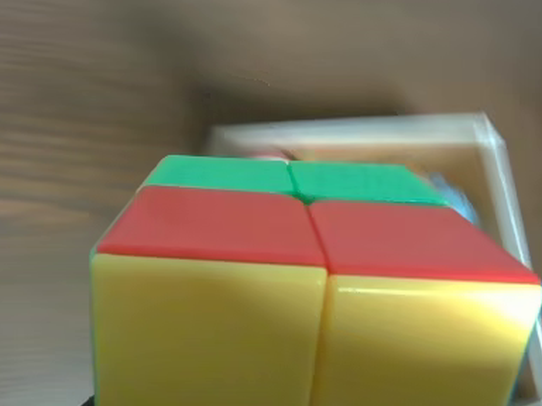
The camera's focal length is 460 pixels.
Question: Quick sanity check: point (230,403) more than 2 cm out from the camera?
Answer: yes

